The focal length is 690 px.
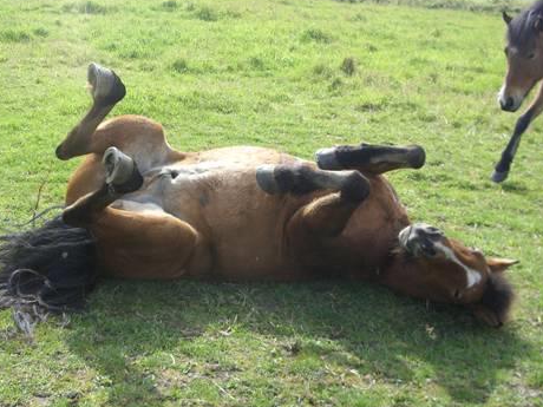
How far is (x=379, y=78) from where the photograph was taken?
12148mm

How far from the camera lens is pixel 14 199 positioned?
5.97 metres

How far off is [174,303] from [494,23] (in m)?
22.6

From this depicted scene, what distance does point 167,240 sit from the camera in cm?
417

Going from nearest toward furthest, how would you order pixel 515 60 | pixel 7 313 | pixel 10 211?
1. pixel 7 313
2. pixel 10 211
3. pixel 515 60

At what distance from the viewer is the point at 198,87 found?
10.5 metres

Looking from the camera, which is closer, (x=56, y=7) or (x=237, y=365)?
(x=237, y=365)

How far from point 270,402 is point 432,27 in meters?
19.2

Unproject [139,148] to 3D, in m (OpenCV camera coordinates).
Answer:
(-0.91, -0.38, 4.77)

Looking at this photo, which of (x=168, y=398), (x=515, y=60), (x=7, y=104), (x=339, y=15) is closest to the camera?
(x=168, y=398)

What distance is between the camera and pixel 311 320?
4.27 meters

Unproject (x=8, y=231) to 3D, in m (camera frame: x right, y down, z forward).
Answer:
(-1.97, 0.21, 5.14)

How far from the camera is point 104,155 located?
430 cm

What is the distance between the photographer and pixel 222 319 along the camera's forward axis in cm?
419

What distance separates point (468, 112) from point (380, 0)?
20.2 meters

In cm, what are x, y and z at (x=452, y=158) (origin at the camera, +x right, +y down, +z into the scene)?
(213, -53, 822)

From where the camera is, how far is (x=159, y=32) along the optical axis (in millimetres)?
15089

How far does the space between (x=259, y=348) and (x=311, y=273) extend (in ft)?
2.76

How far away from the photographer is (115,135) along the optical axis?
15.6ft

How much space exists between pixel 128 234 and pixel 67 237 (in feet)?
1.90

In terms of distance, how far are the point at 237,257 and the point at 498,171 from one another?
4.18m

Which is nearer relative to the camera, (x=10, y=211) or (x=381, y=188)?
(x=381, y=188)
